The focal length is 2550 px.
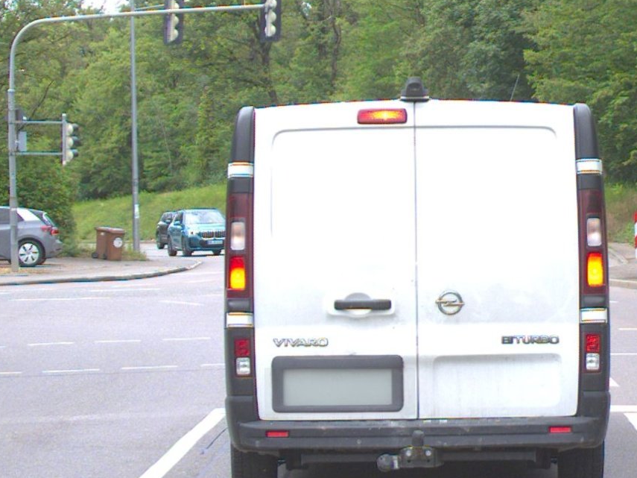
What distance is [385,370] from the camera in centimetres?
1188

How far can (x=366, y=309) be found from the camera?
466 inches

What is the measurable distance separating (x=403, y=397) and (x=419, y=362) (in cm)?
20

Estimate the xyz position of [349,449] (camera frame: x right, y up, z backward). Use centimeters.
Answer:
(14, -96, -1180)

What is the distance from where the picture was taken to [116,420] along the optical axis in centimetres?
1740

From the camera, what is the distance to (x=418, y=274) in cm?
1189

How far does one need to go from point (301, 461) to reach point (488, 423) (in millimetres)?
962

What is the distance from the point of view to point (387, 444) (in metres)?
11.8

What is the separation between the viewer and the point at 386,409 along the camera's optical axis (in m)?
11.9

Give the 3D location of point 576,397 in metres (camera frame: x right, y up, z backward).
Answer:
(1.20, -0.73, -11.89)

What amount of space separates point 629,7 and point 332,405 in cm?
6474

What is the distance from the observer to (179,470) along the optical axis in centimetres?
1405

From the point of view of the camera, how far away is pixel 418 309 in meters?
11.9

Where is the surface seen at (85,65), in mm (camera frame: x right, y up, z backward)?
(-6782, 5010, -74977)

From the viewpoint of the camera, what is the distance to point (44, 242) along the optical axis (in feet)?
209
